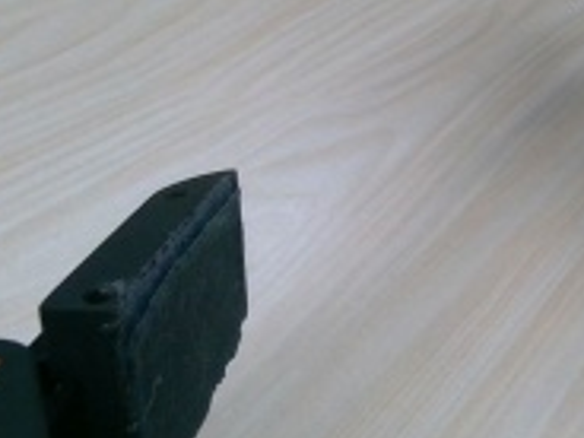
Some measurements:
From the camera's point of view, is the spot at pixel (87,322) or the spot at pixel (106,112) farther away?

spot at pixel (106,112)

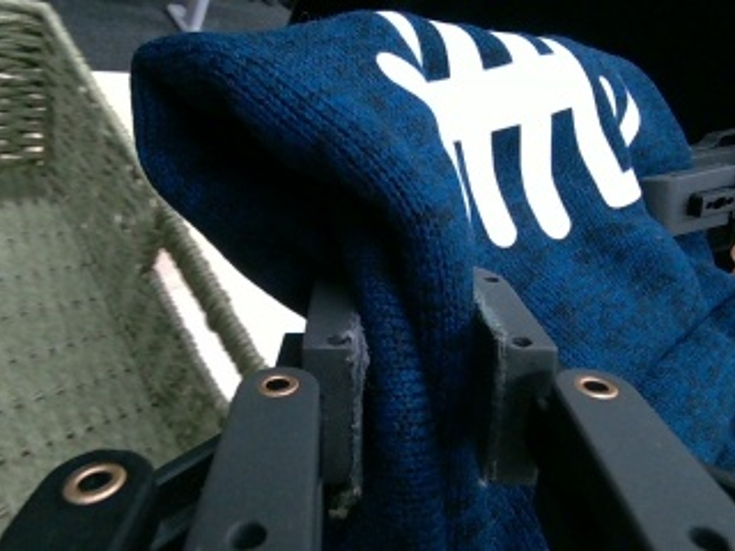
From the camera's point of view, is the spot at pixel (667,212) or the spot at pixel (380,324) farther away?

spot at pixel (667,212)

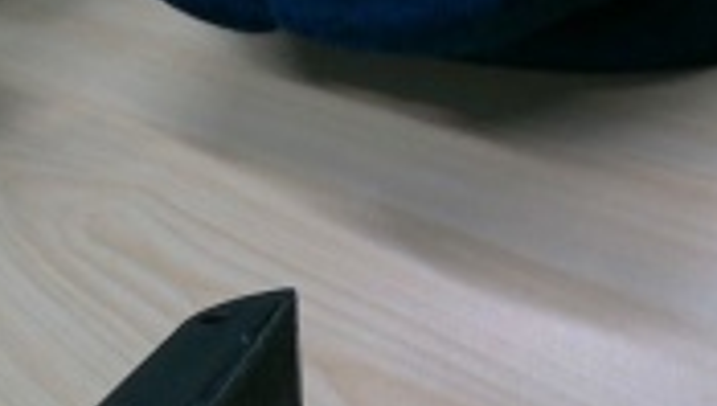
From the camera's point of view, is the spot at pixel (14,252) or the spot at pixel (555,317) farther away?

spot at pixel (14,252)

